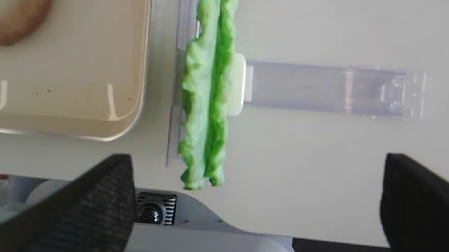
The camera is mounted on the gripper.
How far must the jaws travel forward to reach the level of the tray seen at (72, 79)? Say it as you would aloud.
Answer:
One hundred seventy-six millimetres
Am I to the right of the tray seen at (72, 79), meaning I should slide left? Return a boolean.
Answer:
True
